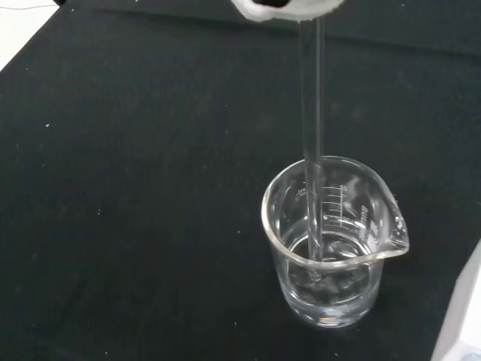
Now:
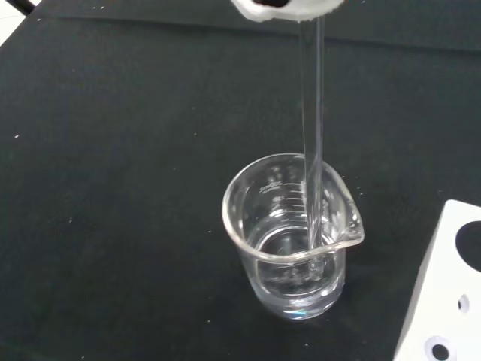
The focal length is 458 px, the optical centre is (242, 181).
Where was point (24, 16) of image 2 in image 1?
[57, 7]
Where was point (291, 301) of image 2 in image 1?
[322, 309]
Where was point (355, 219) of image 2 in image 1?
[400, 227]
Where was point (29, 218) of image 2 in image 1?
[57, 209]
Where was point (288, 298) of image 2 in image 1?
[319, 305]
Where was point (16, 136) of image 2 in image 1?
[47, 126]
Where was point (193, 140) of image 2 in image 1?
[224, 138]
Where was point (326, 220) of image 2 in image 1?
[363, 227]
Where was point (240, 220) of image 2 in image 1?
[277, 220]
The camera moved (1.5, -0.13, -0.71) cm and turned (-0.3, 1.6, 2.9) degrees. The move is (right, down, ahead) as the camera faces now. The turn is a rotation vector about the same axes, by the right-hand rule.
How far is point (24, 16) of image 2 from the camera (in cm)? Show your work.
In image 1: (57, 7)
Lens distortion: small
Corrected for the turn = (57, 7) rotated by (0.3, -1.6, -2.9) degrees = (33, 12)
Parallax in x = 33 - 24 = 9 px, too small to triangulate
Depth: about 57.7 cm
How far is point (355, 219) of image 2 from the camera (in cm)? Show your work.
In image 1: (400, 227)
Lens distortion: small
Corrected for the turn = (400, 227) rotated by (0.3, -1.6, -2.9) degrees = (388, 217)
Parallax in x = 388 - 355 = 33 px
Pixels from centre = 388 - 242 = 146 px
Depth = (focal length * move right - pixels from centre * move ahead) / parallax = (458 * 1.5 - 146 * (-0.71)) / 33 = (687 - (-103.66)) / 33 = 790.66 / 33 = 24.0 cm
